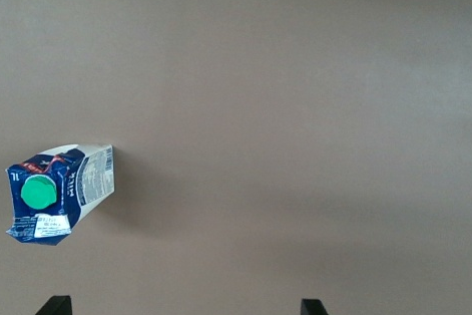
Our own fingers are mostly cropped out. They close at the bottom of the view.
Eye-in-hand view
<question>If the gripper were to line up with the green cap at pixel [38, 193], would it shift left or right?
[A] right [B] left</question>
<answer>B</answer>
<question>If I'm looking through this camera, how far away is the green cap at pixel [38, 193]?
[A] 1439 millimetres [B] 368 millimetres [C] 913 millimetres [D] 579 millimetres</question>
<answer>B</answer>
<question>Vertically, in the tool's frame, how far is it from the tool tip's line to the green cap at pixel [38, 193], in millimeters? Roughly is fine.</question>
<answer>Up 11 millimetres.</answer>
